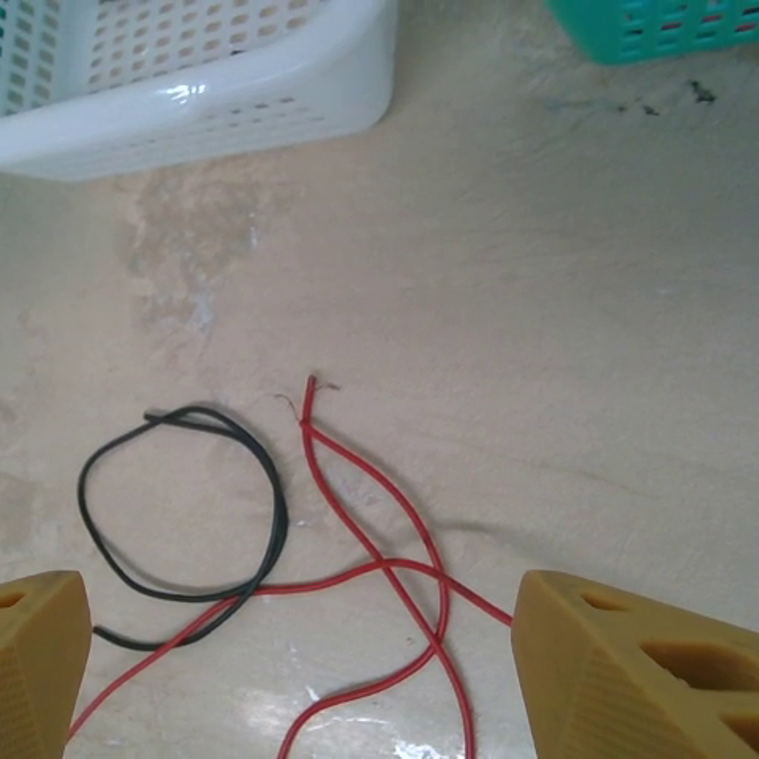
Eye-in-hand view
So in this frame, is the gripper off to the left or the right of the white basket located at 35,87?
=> Right
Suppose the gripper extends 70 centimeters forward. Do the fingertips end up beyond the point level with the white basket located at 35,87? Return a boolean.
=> True
